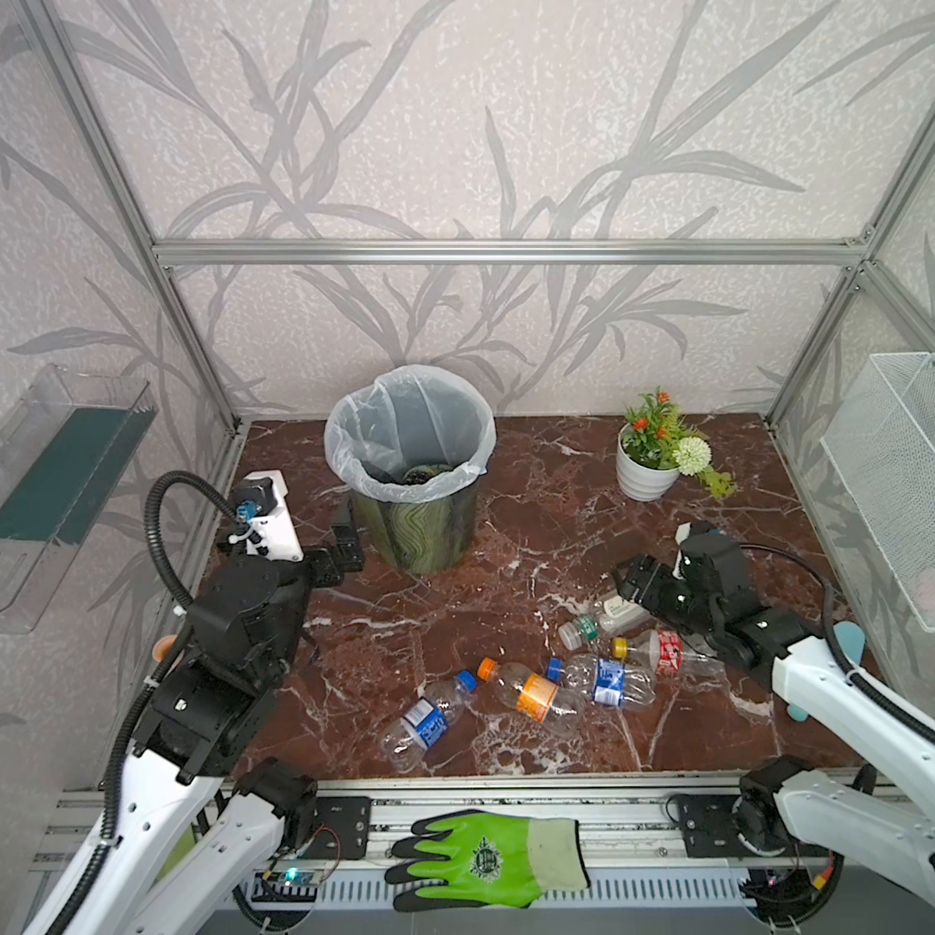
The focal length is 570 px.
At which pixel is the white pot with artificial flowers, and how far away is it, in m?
(657, 443), 0.995 m
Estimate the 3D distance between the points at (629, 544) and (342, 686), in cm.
54.5
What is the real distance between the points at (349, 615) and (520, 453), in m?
0.464
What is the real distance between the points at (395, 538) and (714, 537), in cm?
46.6
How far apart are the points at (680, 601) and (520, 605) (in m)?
0.310
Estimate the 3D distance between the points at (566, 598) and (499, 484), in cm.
27.4
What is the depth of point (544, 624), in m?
0.936
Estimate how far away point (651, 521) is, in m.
1.069
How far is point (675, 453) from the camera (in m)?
0.982
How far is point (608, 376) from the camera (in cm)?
120.4
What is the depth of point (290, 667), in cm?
52.1
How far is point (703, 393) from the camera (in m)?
1.237
